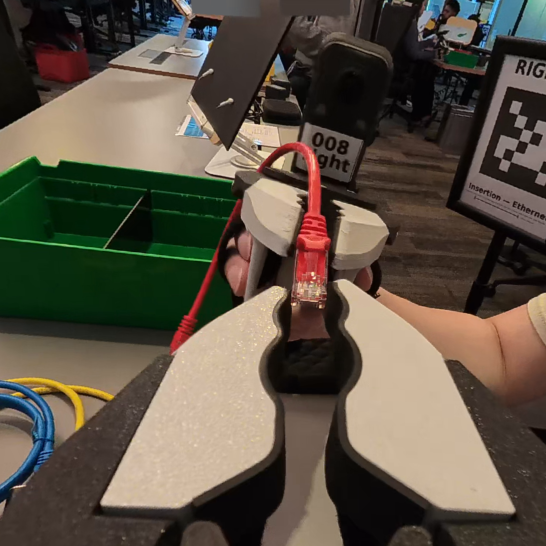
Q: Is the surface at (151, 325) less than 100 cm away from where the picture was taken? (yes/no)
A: yes
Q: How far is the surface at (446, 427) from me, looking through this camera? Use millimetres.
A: Around 71 mm.
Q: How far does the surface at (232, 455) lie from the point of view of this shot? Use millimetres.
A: Its depth is about 69 mm.
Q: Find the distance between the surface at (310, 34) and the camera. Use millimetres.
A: Somewhere near 1986 mm.
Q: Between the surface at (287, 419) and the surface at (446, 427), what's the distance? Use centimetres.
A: They're about 31.4 cm apart.
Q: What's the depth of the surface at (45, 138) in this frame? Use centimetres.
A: Somewhere near 102.3 cm.
